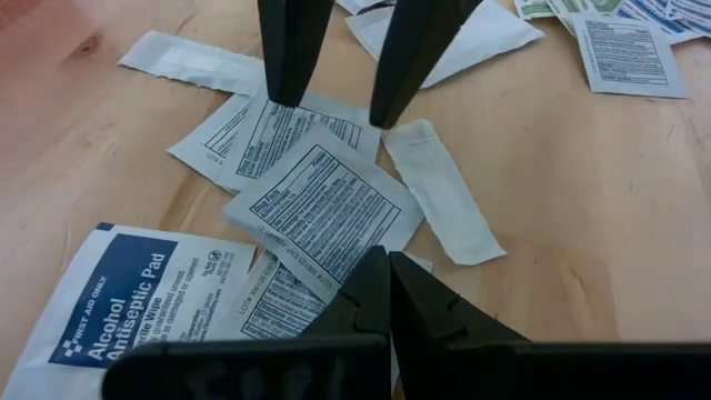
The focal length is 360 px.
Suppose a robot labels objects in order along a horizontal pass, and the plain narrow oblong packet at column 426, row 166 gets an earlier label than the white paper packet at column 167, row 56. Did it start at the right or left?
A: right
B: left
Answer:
A
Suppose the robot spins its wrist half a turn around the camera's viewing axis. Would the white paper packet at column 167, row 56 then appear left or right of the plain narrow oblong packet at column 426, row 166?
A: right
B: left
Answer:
A
